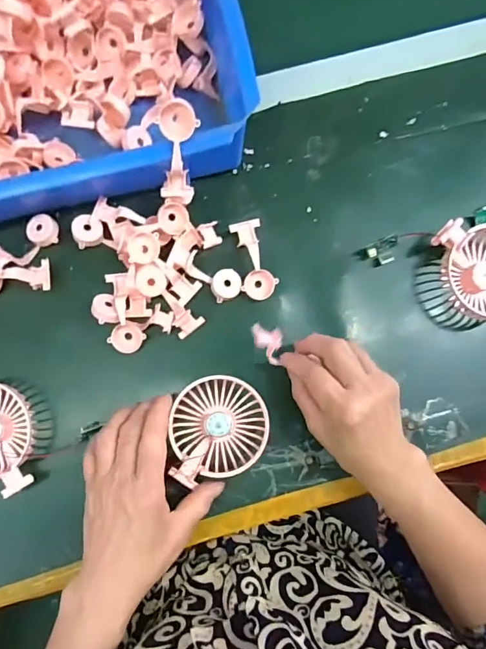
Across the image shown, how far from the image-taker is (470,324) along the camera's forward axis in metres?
0.44

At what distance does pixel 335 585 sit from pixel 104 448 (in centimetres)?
21.5

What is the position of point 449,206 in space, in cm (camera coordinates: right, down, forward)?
(20.4, -11.3, 44.5)

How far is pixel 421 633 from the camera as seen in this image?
26.3 centimetres

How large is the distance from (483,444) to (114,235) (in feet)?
1.35

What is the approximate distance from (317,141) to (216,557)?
422 millimetres

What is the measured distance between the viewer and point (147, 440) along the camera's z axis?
1.067 ft

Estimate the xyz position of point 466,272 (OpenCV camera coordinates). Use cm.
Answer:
(21.6, -4.6, 42.9)

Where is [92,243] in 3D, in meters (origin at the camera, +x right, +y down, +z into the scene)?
(-0.147, -0.074, 0.410)

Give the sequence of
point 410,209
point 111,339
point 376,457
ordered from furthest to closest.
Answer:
point 410,209 → point 111,339 → point 376,457

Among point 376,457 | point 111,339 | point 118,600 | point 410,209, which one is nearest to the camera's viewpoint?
point 118,600

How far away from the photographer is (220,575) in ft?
1.14

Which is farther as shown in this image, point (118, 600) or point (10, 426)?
point (10, 426)

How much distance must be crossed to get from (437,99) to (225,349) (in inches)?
13.37

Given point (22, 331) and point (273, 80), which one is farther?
point (273, 80)

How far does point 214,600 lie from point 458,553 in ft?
0.68

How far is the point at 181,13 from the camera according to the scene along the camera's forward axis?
42.0 centimetres

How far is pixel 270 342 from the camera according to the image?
374mm

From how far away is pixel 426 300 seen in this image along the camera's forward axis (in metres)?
0.45

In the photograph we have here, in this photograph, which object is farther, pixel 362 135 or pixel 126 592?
pixel 362 135

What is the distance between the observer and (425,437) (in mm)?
409

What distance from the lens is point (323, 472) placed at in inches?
15.71

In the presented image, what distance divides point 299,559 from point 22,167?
427 millimetres
